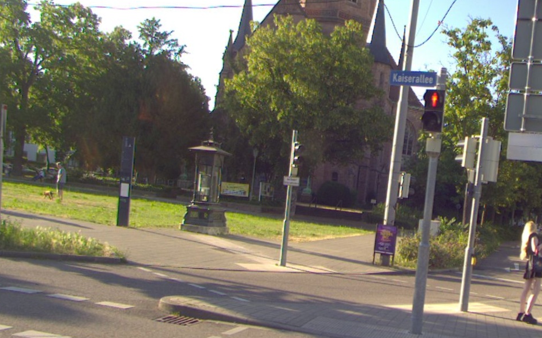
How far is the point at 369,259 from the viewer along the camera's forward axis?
62.4 feet

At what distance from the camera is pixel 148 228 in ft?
66.0

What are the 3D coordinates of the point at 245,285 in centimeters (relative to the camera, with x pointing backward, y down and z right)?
(-1130, 221, -49)

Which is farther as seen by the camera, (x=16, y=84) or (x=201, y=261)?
(x=16, y=84)

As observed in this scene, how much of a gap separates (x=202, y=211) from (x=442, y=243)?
9442 mm

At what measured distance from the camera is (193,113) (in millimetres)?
53391

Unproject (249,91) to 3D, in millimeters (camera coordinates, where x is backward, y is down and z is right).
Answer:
(-43840, -5448, -1381)

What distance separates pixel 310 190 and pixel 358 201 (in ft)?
28.0

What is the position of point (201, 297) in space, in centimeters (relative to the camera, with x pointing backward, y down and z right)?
(-939, 201, -110)

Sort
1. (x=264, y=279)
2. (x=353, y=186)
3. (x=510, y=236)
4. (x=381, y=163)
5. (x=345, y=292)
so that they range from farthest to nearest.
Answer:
1. (x=381, y=163)
2. (x=353, y=186)
3. (x=510, y=236)
4. (x=264, y=279)
5. (x=345, y=292)

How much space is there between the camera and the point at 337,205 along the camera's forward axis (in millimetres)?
61361

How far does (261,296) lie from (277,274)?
3.85 m

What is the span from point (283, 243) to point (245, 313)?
42.9 feet

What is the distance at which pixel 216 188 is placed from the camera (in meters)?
21.3

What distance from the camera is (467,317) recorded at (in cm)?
931

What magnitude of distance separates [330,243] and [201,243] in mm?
7329

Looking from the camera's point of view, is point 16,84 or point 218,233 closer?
point 218,233

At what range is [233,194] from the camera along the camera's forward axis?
162ft

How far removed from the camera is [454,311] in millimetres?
9766

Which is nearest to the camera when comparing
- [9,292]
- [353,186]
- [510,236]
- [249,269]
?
[9,292]

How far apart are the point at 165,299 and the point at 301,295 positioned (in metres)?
2.73

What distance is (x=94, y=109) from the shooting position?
54.7m
